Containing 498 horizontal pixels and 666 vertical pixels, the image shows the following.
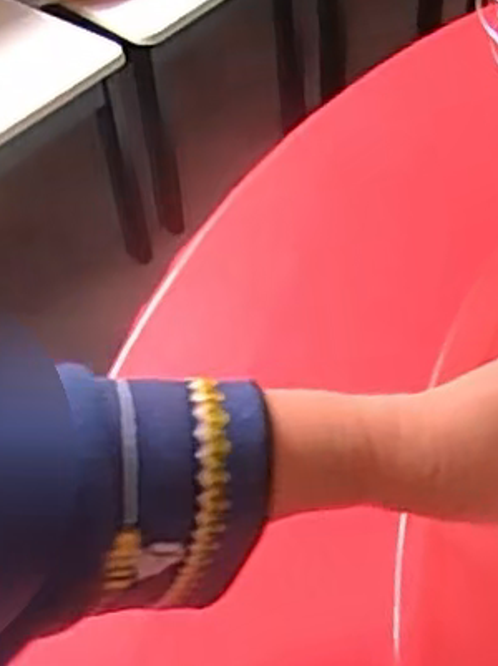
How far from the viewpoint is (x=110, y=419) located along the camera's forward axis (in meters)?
0.386

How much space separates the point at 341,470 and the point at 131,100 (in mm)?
1194

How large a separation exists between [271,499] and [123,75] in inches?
45.51

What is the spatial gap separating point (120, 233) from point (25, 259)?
175mm

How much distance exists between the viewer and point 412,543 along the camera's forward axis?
595 millimetres

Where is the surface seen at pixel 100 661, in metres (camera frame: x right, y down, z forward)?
(-0.073, 0.161, 0.523)

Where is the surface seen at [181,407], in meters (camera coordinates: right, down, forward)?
(-0.026, 0.029, 0.404)

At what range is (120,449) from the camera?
0.387 metres

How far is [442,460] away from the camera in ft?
1.341

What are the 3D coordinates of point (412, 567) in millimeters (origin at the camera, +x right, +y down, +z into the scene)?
(90, 128, 593)

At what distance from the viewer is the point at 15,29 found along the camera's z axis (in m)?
1.520

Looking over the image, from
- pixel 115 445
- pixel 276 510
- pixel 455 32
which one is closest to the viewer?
pixel 115 445

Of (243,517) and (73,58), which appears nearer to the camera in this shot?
(243,517)

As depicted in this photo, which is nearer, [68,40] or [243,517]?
[243,517]

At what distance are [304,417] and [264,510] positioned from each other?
4.7 cm

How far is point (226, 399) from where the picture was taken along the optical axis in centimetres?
40.7

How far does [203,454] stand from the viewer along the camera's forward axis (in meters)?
0.394

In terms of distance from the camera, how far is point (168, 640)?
520 millimetres

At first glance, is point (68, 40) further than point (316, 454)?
Yes

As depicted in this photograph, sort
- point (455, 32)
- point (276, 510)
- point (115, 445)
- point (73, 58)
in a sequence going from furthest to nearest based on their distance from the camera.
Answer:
point (73, 58), point (455, 32), point (276, 510), point (115, 445)

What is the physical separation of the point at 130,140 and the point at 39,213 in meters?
0.203

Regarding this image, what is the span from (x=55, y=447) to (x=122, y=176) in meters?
1.278

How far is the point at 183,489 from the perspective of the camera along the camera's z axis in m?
0.396
